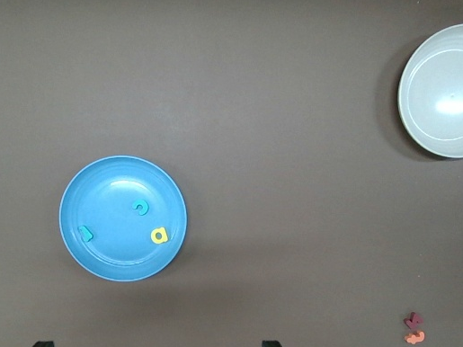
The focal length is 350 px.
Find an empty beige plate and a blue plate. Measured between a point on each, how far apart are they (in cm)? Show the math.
Empty beige plate: at (440, 91), depth: about 54.3 cm
Blue plate: at (117, 189), depth: about 55.6 cm
Difference across the image: about 53.2 cm
Depth difference = 55.6 - 54.3 = 1.3 cm
Distance = sqrt(difference across the image^2 + depth difference^2) = sqrt(53.2^2 + 1.3^2) = 53.2 cm
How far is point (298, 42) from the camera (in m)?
0.535
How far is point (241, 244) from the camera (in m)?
0.574
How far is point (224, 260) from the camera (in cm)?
57.7
